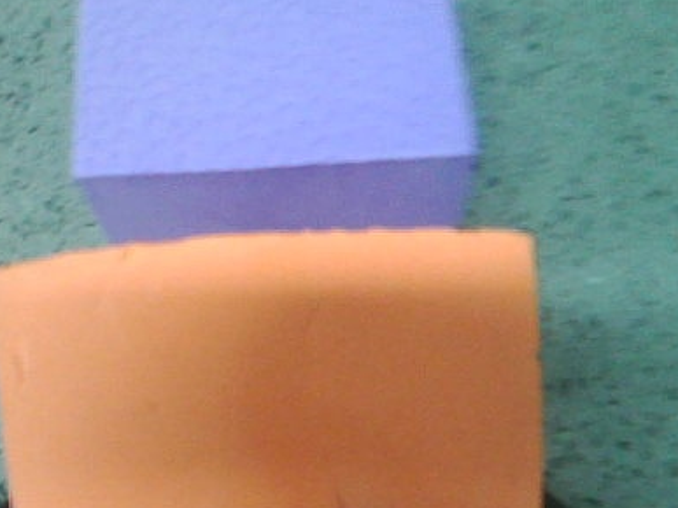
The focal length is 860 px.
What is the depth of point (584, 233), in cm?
18.5
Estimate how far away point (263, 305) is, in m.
0.08
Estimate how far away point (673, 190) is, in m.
0.19
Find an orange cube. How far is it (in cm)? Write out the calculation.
Location: (272, 458)
Endpoints: (11, 507), (543, 499)
Size in pixels = sqrt((543 - 11)^2 + (507 - 499)^2) = 532 px
Real size ≈ 5.3 cm
Distance = focal length * real size / size in pixels = 860 * 5.3 / 532 = 8.6 cm
